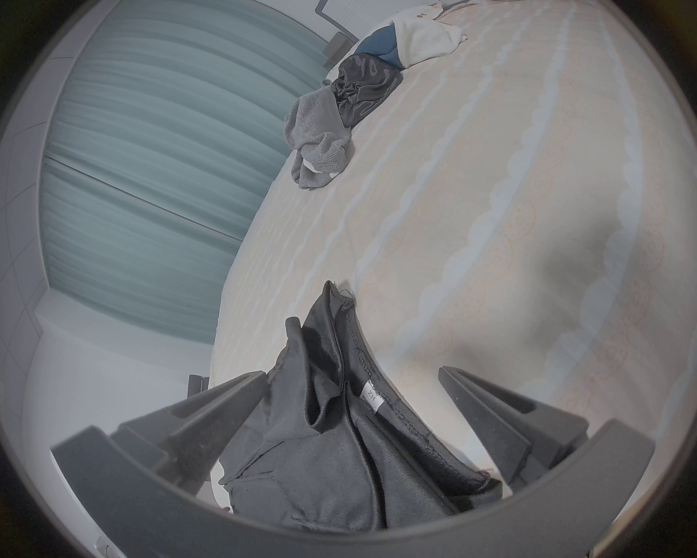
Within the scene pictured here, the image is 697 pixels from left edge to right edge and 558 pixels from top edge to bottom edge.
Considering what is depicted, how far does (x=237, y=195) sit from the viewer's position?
4.070 feet

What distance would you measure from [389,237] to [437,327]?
8.7 cm

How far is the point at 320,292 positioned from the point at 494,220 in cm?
17.9

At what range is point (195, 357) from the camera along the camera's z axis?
5.997 feet

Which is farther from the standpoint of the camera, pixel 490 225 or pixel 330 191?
pixel 330 191

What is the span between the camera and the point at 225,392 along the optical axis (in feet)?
0.202

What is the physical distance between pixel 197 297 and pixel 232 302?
140.3cm

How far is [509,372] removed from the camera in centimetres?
6.8

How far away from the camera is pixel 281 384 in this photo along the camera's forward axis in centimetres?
18.6

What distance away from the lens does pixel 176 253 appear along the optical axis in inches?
50.41

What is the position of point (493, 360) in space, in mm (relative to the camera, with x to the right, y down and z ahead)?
(74, 41, 76)

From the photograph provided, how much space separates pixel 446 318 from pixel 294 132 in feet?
1.315

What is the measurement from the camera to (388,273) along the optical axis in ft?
0.487

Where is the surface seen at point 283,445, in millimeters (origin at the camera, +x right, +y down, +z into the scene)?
(-71, 182, 159)

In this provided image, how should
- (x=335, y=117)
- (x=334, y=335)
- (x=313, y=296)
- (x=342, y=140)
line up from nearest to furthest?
1. (x=334, y=335)
2. (x=313, y=296)
3. (x=342, y=140)
4. (x=335, y=117)

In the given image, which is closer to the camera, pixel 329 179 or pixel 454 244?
pixel 454 244

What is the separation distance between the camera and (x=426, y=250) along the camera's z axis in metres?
0.128

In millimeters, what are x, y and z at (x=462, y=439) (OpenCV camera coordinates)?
(60, 84, 71)

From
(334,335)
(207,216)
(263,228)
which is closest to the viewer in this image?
(334,335)

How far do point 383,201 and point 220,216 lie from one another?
5.189ft

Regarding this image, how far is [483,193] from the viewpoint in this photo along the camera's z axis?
10.4 centimetres

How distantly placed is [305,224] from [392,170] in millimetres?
184

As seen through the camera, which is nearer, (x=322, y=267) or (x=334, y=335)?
(x=334, y=335)
